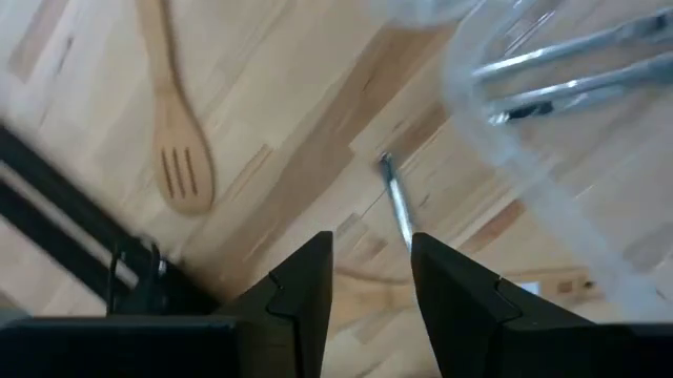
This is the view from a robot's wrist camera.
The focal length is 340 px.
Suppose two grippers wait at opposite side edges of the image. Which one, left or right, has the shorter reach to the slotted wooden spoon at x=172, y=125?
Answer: left
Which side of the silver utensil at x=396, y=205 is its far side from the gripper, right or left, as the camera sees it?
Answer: right
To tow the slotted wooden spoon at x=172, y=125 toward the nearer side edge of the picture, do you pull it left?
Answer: yes
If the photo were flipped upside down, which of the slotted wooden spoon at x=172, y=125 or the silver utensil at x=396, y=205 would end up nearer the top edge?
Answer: the silver utensil
